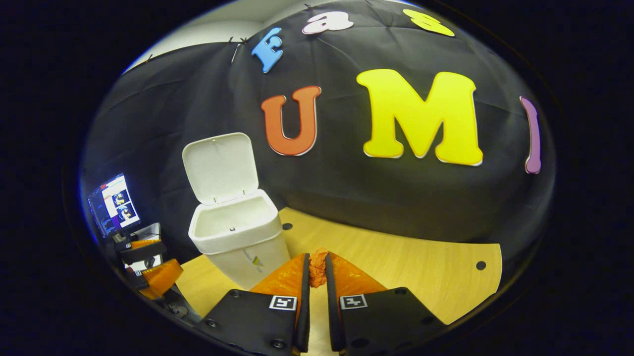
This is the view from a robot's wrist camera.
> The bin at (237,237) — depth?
23.5 cm.
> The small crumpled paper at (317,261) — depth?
11.6 cm.
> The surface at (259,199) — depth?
39.7 cm.
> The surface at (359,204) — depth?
54.2 cm.
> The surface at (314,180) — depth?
60.5 cm.
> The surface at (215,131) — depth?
66.4 cm.
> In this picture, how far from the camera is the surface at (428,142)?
33.7 cm.
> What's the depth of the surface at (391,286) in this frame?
32.4 cm.
